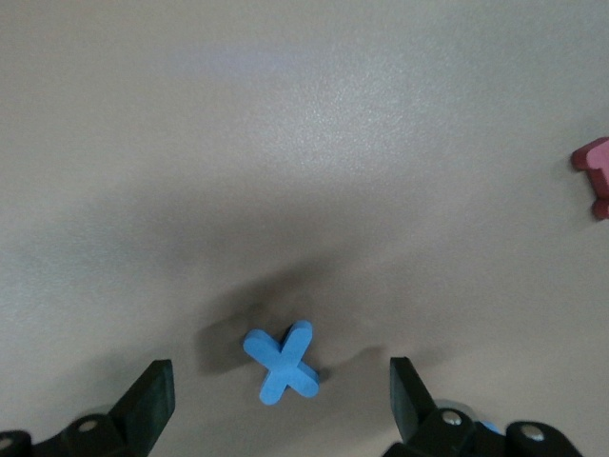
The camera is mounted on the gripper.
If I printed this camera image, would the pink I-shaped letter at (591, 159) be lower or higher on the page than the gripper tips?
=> higher
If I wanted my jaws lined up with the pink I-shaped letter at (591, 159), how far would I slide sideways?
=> right: 4.8 in
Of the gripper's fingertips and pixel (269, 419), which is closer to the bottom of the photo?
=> pixel (269, 419)
